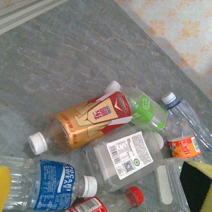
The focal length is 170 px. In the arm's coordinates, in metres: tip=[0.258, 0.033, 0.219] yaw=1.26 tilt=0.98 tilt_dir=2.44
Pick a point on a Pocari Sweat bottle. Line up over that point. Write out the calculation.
Pocari Sweat bottle: pixel (53, 185)
Spot straight below the gripper: (37, 178)
Gap right in the image ≈ 0.021 m
Gap up in the image ≈ -0.009 m
Image right, in the arm's axes = (cos(yaw), sin(yaw)) = (cos(1.26), sin(1.26)) = (0.306, 0.952)
Image up, in the arm's axes = (-sin(yaw), cos(yaw)) = (-0.952, 0.306)
Move = gap right × image right + gap up × image up = 0.021 × (0.306, 0.952) + (-0.009) × (-0.952, 0.306) = (0.015, 0.017) m
Target = tip + move = (0.258, 0.033) + (0.015, 0.017) = (0.273, 0.050) m
Length of the move = √(0.015² + 0.017²) = 0.023 m
Lined up already (within 0.02 m)? 0.023 ≥ 0.02, so no
